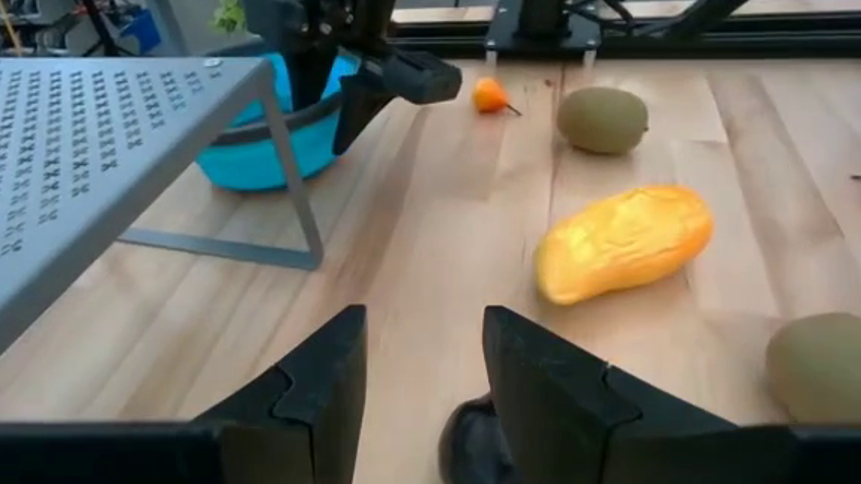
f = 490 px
Measure longest side of the yellow fruit at (618, 247).
Answer:
Approximately 111 mm.
What's the actual width across the yellow fruit at (618, 247)?
Answer:
About 55 mm, judging by the image.
Quick one: depth of the yellow fruit at (618, 247)?
Answer:
Depth: 281 mm.
